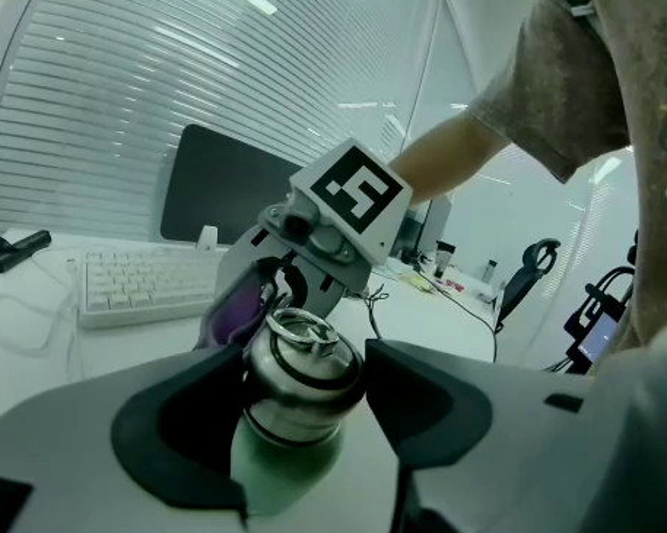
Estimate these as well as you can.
Can you tell me whether point (361, 232) or point (386, 270) is closer to the camera?
point (361, 232)
How far off is point (480, 130) from whoever took this picture?
22.9 cm
Depth to point (231, 170), please.
40.8 cm
Can you tell me which is farther away, point (291, 173) or point (453, 298)?
point (453, 298)
Camera-to-point (263, 88) range?
40.5 cm
how far is it point (453, 298) to point (291, 173)
77.3 cm
how far is point (386, 270) from point (480, 130) in real life
65.3 cm
